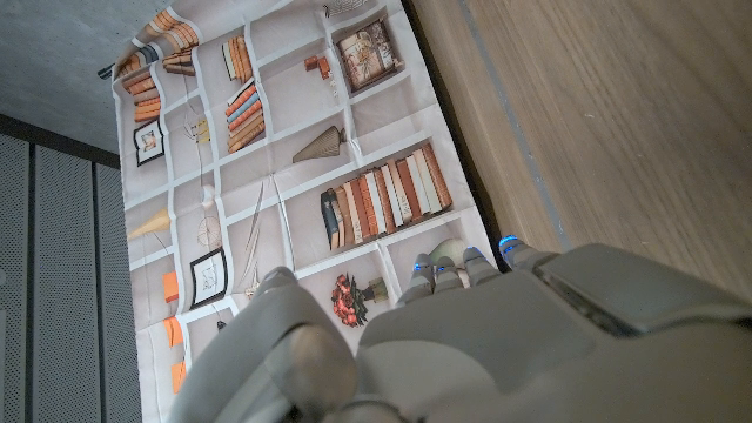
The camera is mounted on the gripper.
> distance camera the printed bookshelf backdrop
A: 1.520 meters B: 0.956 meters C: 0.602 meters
C
